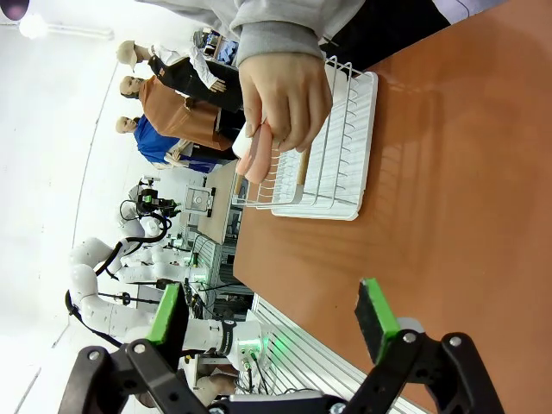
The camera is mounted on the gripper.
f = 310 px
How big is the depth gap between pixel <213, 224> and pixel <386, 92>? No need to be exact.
1.9 m.

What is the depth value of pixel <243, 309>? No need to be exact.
2.5 m.

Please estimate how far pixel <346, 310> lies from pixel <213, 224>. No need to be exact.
2.0 m.

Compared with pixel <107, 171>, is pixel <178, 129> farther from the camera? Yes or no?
No.

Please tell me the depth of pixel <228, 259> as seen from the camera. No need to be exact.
2.2 m.

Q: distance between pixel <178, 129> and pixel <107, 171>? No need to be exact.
3.5 m.

